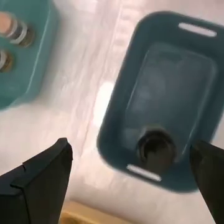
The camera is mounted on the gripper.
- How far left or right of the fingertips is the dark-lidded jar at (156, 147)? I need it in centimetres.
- right: 3.8cm
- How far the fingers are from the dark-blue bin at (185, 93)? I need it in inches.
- 9.1in
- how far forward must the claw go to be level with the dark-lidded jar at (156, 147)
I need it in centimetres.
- 9.6cm
